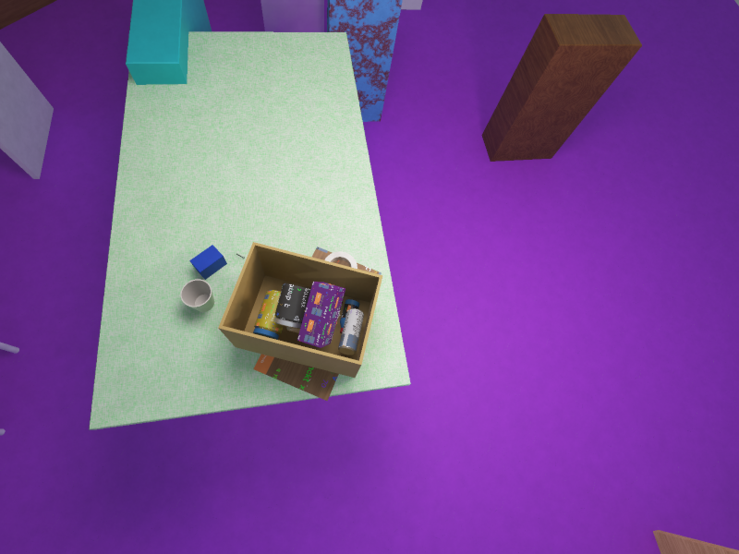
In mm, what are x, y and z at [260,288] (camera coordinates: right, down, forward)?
(-356, 38, 1288)

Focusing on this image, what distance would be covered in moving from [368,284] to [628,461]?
73.70 inches

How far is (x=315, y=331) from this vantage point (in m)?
1.02

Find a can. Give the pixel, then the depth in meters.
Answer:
(351, 331), 1.151 meters

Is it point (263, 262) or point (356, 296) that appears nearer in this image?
point (263, 262)

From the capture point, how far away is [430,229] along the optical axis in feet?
8.12

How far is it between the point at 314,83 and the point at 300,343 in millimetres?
1121

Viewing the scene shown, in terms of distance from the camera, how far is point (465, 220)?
2533mm

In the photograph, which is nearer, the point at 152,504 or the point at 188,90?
the point at 188,90

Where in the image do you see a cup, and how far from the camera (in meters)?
(198, 295), 1.250 meters

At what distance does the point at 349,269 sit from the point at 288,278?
0.27 m

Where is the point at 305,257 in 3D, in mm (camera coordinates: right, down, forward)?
(-182, -56, 1112)

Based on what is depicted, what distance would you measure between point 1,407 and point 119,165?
1369mm

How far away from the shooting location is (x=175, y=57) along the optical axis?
4.957ft

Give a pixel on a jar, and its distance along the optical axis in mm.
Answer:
[268, 317], 1094 mm

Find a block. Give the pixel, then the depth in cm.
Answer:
(209,261), 124.2 cm

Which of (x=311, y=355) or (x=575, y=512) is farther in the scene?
(x=575, y=512)

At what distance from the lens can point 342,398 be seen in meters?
2.02

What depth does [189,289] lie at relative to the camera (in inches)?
47.26

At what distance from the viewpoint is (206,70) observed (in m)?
1.63

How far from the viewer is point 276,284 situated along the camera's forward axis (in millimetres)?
1299
